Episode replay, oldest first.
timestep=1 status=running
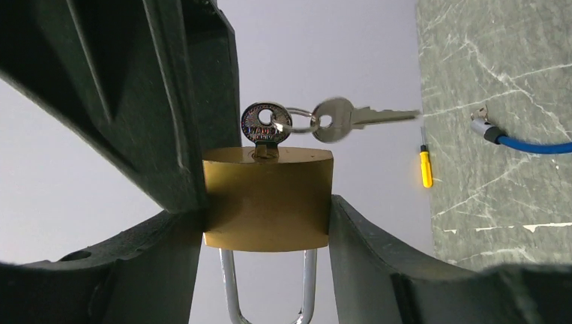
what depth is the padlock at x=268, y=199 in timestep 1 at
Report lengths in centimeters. 12.7 centimeters
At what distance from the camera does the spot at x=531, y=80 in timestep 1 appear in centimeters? 45.1 centimeters
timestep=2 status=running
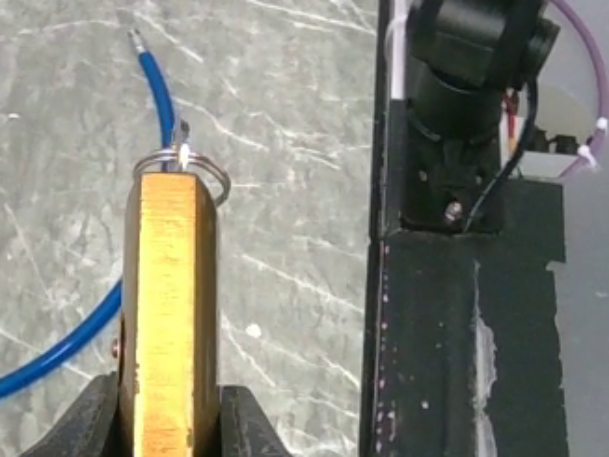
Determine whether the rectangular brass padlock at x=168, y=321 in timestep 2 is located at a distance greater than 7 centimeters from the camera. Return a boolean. true
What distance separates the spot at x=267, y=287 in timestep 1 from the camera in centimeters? 68.2 centimeters
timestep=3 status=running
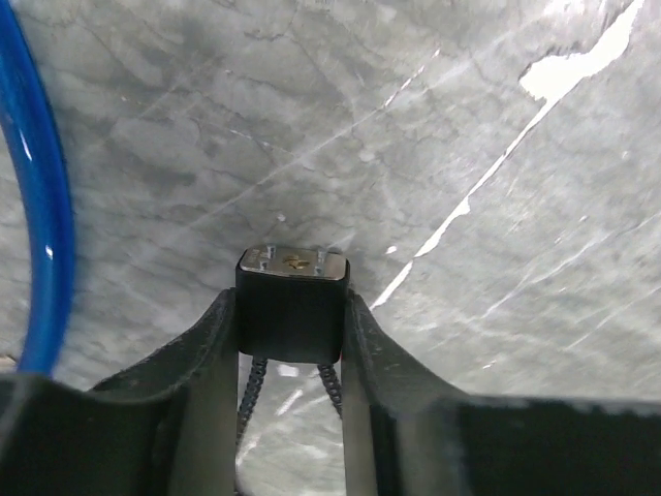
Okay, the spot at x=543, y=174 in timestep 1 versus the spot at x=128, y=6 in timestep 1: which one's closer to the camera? the spot at x=128, y=6 in timestep 1
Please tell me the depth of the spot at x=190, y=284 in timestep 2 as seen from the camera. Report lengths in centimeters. 11.2 centimeters
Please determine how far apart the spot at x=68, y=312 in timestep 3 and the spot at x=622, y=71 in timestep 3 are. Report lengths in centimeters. 18.7 centimeters
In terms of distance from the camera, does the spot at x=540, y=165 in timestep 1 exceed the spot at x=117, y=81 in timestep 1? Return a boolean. true
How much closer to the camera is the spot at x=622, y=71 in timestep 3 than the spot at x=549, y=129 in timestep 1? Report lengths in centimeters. 29.5 centimeters
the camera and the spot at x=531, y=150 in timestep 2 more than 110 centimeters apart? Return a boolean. false
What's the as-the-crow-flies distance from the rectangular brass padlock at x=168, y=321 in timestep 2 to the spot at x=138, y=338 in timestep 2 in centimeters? 0.5 centimeters
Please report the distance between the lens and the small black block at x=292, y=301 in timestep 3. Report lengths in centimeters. 13.0 centimeters
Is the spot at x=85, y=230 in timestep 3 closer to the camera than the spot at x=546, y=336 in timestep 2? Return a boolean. true
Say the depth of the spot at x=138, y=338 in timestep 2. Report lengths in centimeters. 10.9 centimeters
